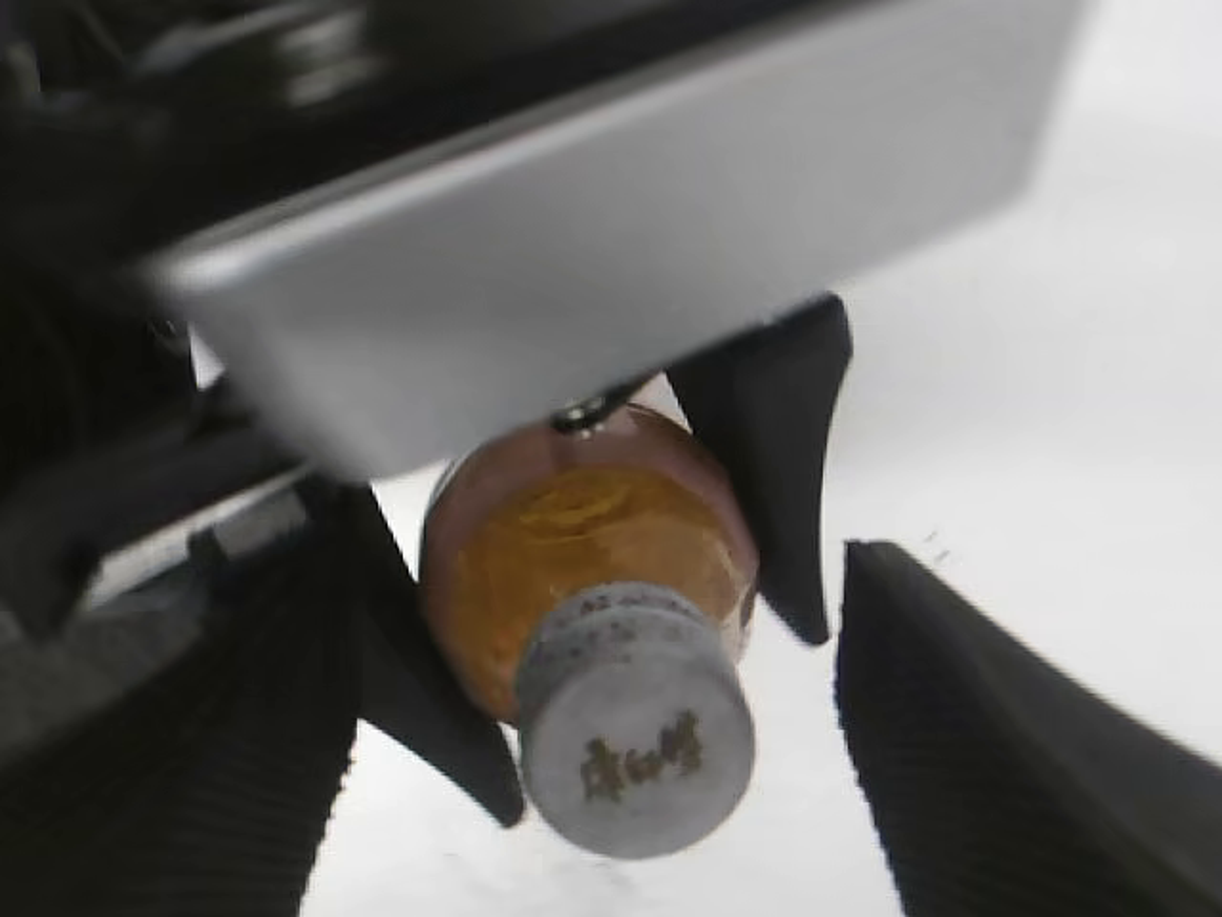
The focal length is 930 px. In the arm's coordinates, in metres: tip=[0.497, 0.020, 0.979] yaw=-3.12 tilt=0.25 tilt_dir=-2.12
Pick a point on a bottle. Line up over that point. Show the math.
Bottle: at (592, 562)
Going straight down, the gripper lands at: (606, 619)
Error right in the image: about 0.001 m
Error up in the image: about 0.000 m
Image right, in the arm's axes = (cos(yaw), sin(yaw)) = (cos(-3.12), sin(-3.12)) = (-1.000, -0.022)
Image up, in the arm's axes = (-sin(yaw), cos(yaw)) = (0.022, -1.000)
Move = error right * image right + error up * image up = 0.001 * (-1.000, -0.022) + 0.000 * (0.022, -1.000) = (-0.001, 0.000) m
New position = tip + move = (0.497, 0.020) + (-0.001, 0.000) = (0.496, 0.020) m
Length of the move = sqrt((-0.001)^2 + 0.000^2) = 0.001 m
Lined up before the move (within 0.02 m)? 0.001 < 0.02, so yes
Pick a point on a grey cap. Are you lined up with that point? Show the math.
Grey cap: at (634, 721)
Going straight down, the gripper lands at: (606, 619)
Error right in the image: about 0.002 m
Error up in the image: about -0.009 m
Image right, in the arm's axes = (cos(yaw), sin(yaw)) = (cos(-3.12), sin(-3.12)) = (-1.000, -0.022)
Image up, in the arm's axes = (-sin(yaw), cos(yaw)) = (0.022, -1.000)
Move = error right * image right + error up * image up = 0.002 * (-1.000, -0.022) + (-0.009) * (0.022, -1.000) = (-0.002, 0.009) m
New position = tip + move = (0.497, 0.020) + (-0.002, 0.009) = (0.495, 0.029) m
Length of the move = sqrt((-0.002)^2 + 0.009^2) = 0.009 m
Lined up (within 0.02 m)? 0.009 < 0.02, so yes
